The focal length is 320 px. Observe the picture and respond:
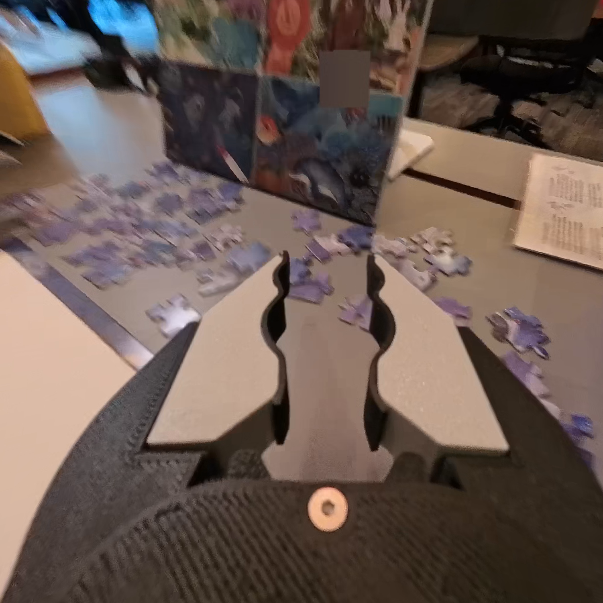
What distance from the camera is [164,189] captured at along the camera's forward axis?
14.70 inches

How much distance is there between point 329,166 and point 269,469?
0.843ft

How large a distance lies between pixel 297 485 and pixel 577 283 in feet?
0.95

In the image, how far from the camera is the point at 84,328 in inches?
9.55

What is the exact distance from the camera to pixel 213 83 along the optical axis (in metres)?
0.34

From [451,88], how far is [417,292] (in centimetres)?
369.8

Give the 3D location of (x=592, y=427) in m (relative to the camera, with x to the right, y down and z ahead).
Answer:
(0.162, 0.069, 0.168)

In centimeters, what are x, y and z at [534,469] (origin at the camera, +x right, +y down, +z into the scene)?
(4.3, 3.0, 5.7)

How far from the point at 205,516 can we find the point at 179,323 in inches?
7.92

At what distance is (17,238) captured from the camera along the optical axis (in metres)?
0.32

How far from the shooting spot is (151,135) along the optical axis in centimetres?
48.5

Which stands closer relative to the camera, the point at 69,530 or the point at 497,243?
the point at 69,530

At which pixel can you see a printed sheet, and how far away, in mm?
[595, 212], 293 mm

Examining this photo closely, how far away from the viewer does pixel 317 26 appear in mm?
262

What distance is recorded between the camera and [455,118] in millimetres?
2311

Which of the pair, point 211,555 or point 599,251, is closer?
point 211,555

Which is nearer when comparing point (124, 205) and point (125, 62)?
point (124, 205)

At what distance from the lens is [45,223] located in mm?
339
